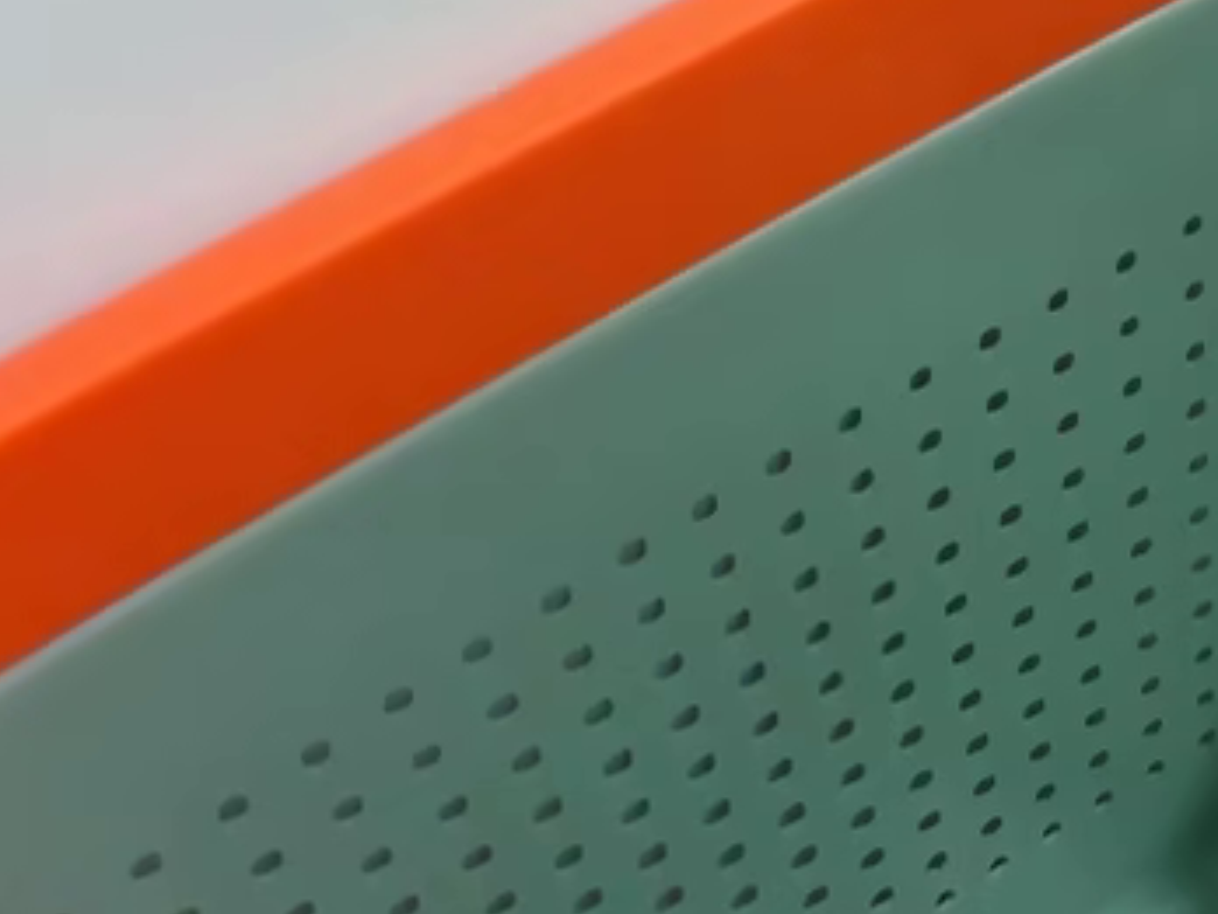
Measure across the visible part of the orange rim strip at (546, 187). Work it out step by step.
Actual size ≈ 2.2 cm
Endpoints: (496, 98), (615, 308)
Size in pixels = √((615 - 496)² + (308 - 98)²) = 241 px
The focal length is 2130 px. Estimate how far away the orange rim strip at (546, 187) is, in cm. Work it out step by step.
Depth = focal length · actual size / size in pixels = 2130 · 2.2 / 241 = 19.4 cm
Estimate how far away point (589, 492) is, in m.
0.222
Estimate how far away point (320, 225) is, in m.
0.190
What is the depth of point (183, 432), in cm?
18.9
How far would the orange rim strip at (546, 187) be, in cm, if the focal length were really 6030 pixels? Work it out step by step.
Depth = focal length · actual size / size in pixels = 6030 · 2.2 / 241 = 55.0 cm
